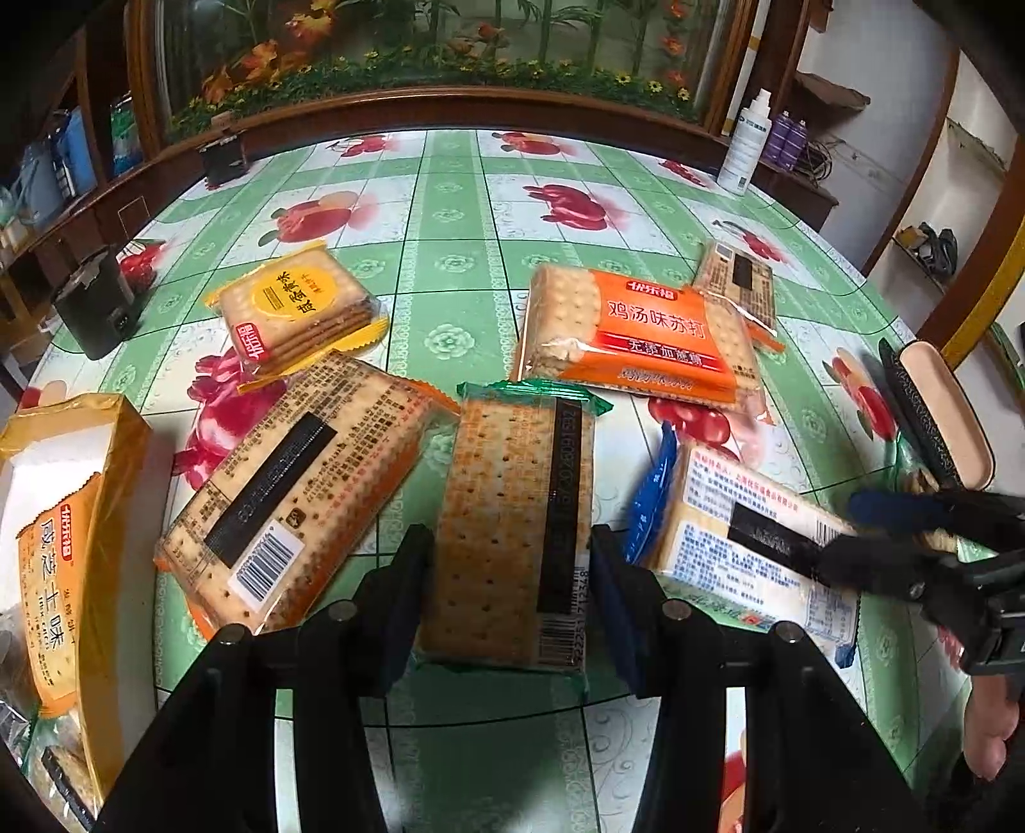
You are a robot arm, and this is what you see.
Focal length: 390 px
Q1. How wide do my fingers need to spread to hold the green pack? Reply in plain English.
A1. Roughly 4.5 cm.

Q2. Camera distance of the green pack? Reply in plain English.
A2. I'd say 11.0 cm.

